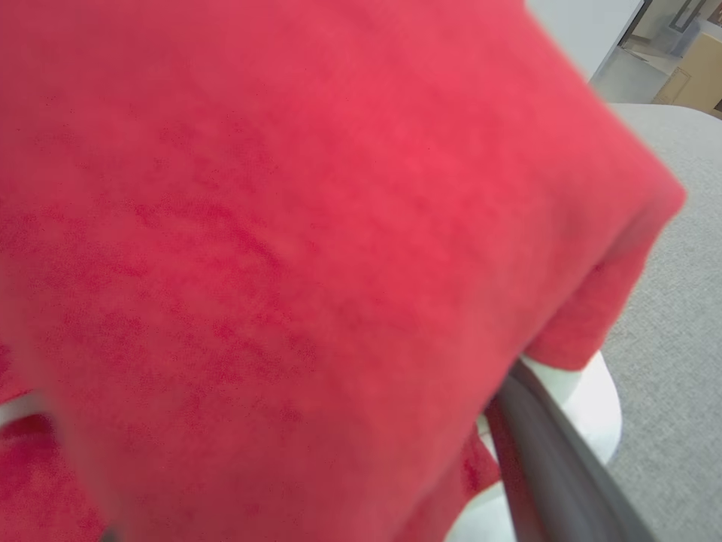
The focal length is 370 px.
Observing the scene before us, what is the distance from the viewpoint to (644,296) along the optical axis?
0.193 meters

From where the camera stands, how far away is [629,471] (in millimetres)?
126

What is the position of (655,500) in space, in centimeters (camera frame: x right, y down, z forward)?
(10.0, 7.8, 12.1)

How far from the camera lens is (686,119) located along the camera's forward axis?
1.618 feet

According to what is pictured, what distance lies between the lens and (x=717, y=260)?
0.239 metres

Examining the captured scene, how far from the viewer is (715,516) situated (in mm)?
121

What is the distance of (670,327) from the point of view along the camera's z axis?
181 mm

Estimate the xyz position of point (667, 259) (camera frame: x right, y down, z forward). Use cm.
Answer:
(19.1, -0.7, 22.4)

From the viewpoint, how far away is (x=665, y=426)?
5.55 inches

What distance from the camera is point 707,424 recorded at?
5.74 inches

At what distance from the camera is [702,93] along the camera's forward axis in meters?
1.723
